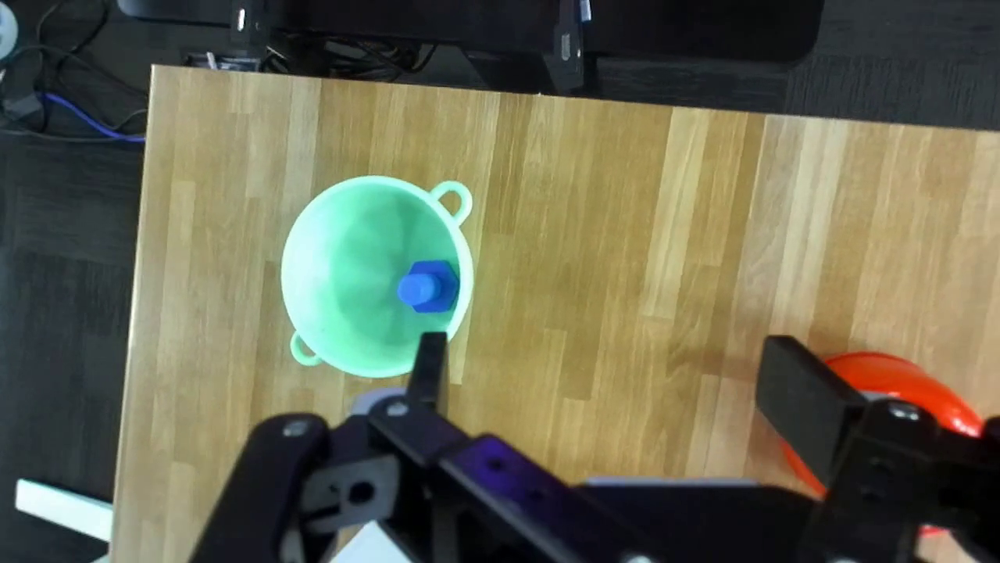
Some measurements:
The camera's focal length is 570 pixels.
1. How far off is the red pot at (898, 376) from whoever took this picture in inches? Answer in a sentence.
The camera's distance to the red pot at (898, 376) comes out to 14.4 inches.
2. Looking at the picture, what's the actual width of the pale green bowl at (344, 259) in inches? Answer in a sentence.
The width of the pale green bowl at (344, 259) is 6.2 inches.
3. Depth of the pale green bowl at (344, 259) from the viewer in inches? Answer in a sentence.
The camera's distance to the pale green bowl at (344, 259) comes out to 19.5 inches.
